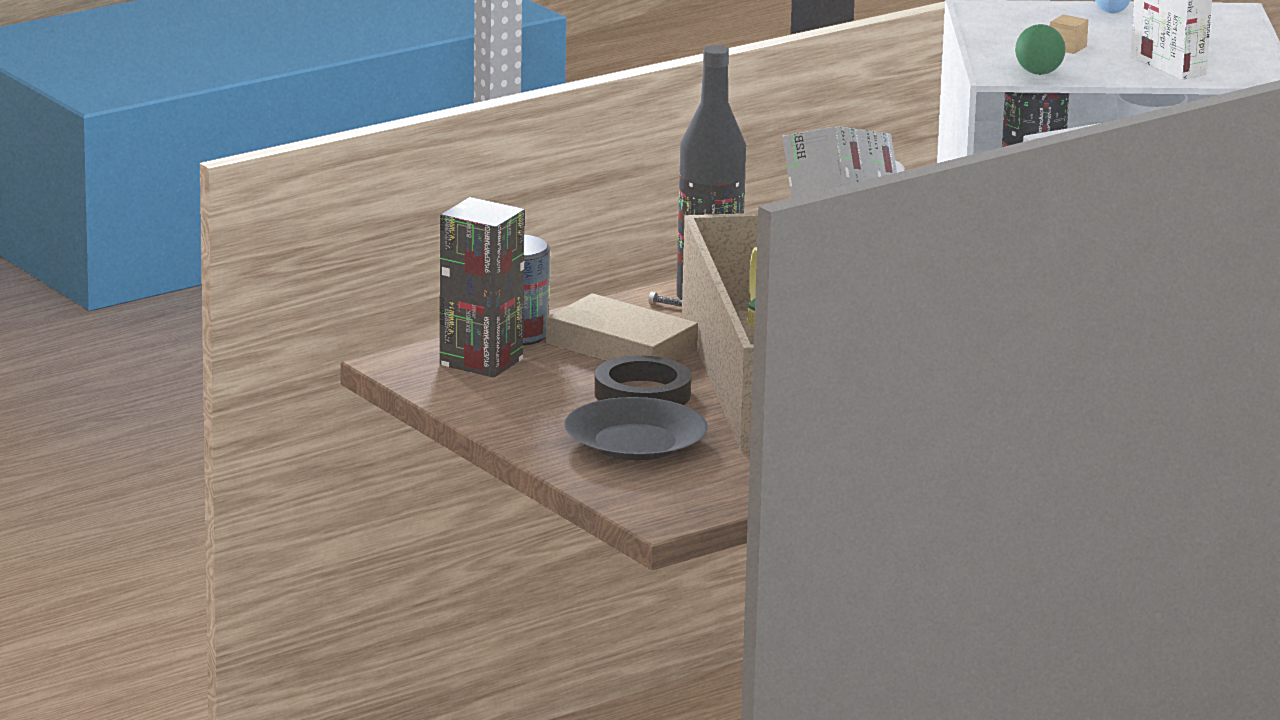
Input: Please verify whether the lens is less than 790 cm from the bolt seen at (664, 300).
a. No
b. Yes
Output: b.
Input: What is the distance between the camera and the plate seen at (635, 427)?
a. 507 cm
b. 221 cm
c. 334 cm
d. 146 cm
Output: a.
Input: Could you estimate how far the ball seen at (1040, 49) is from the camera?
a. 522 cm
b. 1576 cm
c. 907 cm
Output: a.
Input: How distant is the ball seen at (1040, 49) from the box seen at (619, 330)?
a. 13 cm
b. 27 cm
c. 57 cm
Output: c.
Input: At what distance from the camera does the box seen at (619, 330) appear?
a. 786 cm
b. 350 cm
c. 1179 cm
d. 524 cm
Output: d.
